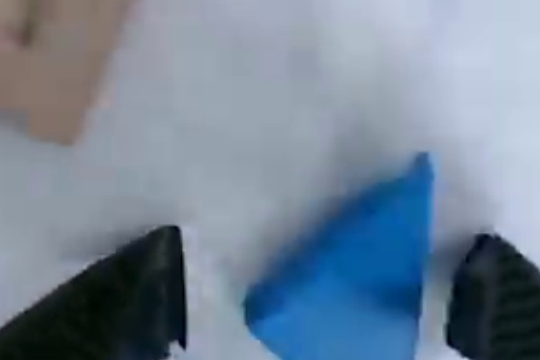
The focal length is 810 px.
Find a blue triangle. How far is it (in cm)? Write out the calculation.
Position in the image: (356, 310)
Edge pixels: (253, 285), (423, 307)
Apparent size = √((423 − 253)² + (307 − 285)²) = 171 px
Actual size ≈ 2.4 cm
Distance = focal length × actual size ÷ apparent size = 810 × 2.4 ÷ 171 = 11.4 cm
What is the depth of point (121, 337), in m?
0.099
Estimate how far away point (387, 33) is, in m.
0.105
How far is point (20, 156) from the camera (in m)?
0.115
